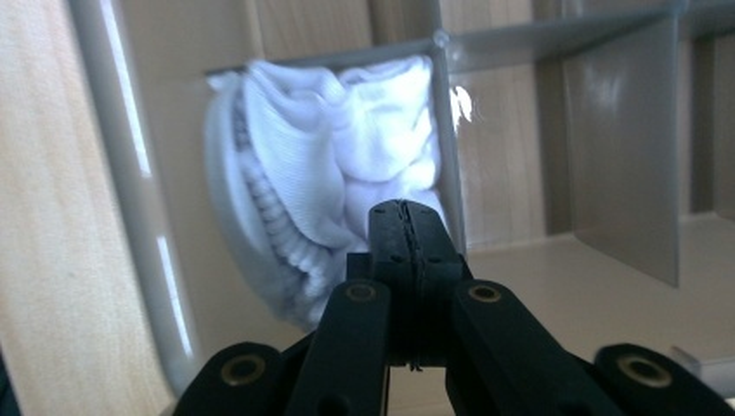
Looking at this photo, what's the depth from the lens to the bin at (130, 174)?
about 148 mm
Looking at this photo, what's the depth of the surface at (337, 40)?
about 143 mm
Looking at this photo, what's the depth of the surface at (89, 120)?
about 144 mm
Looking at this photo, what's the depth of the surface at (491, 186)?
about 153 mm
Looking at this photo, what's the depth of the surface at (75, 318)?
about 155 mm
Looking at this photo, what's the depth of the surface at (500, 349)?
about 57 mm
